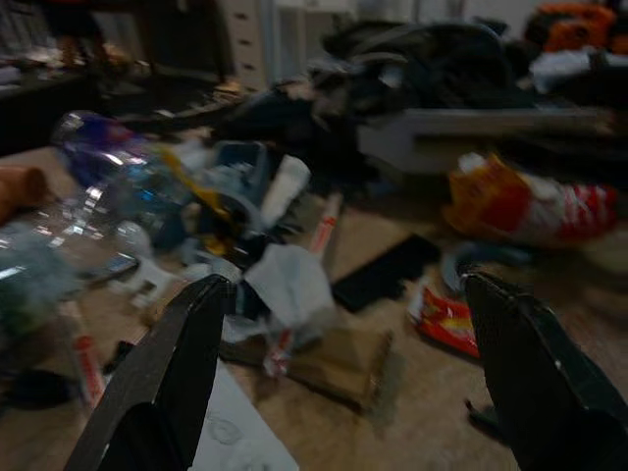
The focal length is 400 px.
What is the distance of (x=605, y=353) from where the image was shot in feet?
0.703

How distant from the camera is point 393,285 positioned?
0.899 feet

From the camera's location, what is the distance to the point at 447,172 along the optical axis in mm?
328

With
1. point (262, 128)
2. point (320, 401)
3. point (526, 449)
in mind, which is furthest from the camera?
point (262, 128)

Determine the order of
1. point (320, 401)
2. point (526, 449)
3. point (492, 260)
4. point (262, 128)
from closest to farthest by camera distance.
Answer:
point (526, 449) < point (320, 401) < point (492, 260) < point (262, 128)

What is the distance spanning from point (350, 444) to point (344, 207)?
0.216 meters

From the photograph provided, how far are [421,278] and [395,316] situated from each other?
1.58 inches

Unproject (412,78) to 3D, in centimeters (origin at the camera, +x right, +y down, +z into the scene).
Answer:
(8.3, -14.0, 36.3)

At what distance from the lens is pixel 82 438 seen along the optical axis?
0.198 feet

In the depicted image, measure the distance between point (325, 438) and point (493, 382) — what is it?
0.402ft

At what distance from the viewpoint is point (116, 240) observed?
306 mm

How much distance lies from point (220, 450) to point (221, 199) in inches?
7.43

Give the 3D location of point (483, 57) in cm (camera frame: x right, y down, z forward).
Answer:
(14.6, -15.9, 36.0)

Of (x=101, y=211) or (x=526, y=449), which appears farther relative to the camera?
(x=101, y=211)

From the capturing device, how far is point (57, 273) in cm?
22.8

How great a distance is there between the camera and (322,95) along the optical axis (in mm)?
381

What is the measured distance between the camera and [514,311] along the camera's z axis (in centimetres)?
8.6

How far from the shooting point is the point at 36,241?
0.747 feet

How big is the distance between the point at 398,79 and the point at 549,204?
0.180 m

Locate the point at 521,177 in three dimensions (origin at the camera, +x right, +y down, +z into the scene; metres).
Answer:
(0.131, -0.037, 0.262)

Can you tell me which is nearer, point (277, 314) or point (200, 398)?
point (200, 398)

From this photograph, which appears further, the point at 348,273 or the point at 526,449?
the point at 348,273

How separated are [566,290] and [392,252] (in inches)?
4.51
